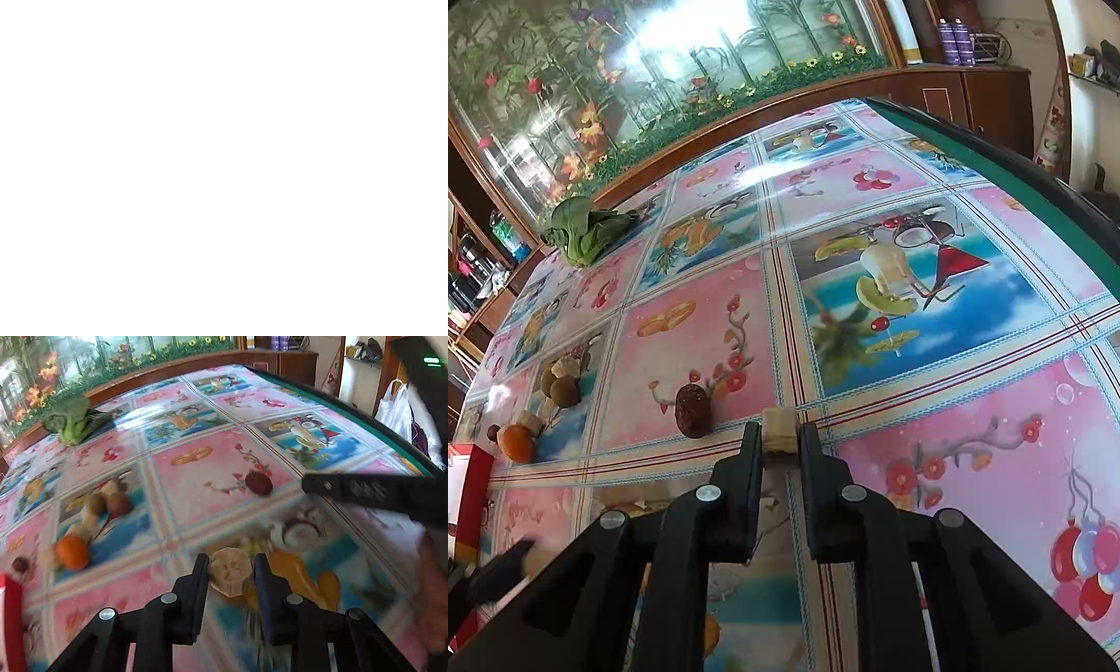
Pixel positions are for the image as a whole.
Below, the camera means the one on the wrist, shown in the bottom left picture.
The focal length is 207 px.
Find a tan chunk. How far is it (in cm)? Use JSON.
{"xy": [230, 573], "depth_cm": 10.5}
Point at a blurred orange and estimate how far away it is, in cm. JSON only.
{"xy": [72, 551], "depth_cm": 13.0}
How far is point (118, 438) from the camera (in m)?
0.294
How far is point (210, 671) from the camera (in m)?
0.095
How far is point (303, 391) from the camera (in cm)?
38.5
